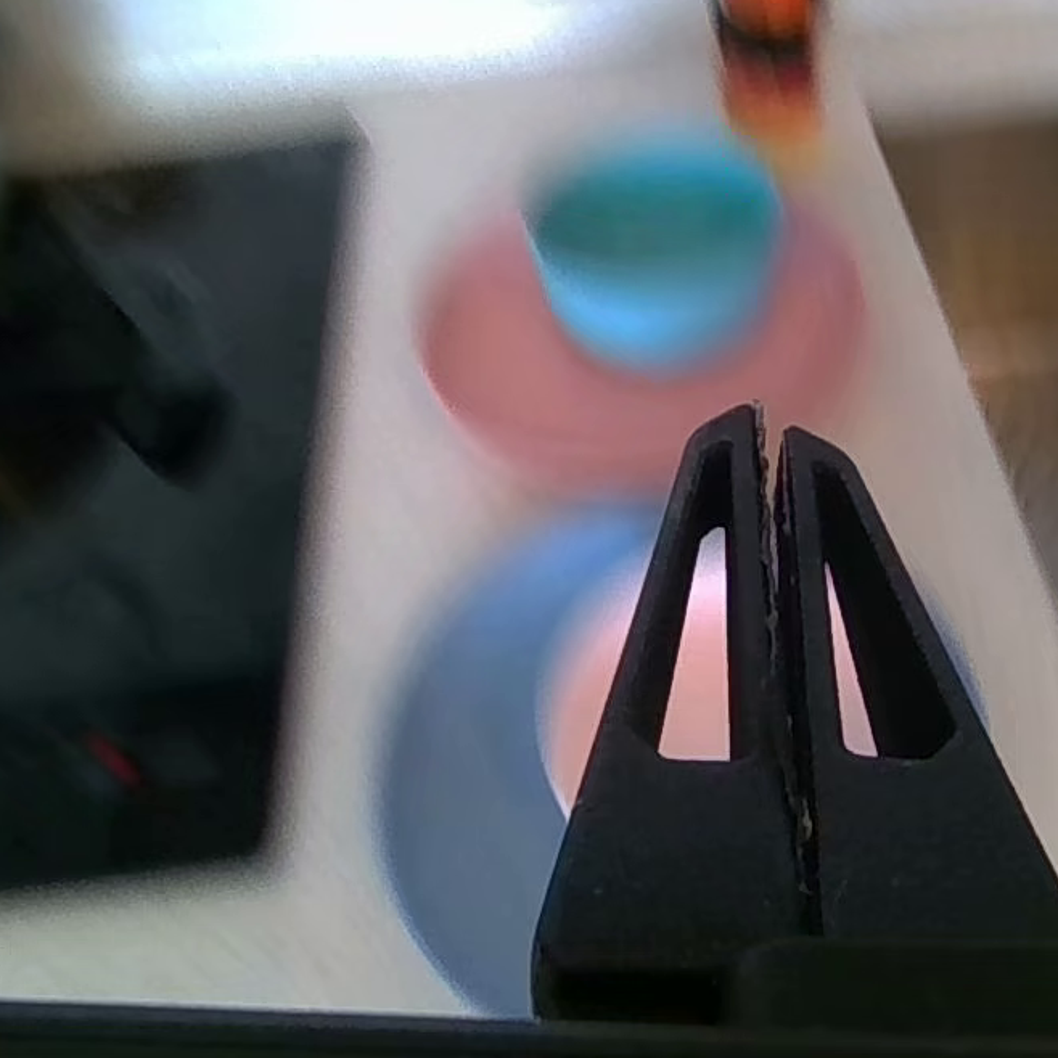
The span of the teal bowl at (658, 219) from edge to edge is 10.4 cm.
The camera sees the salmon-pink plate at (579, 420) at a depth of 44.2 cm.
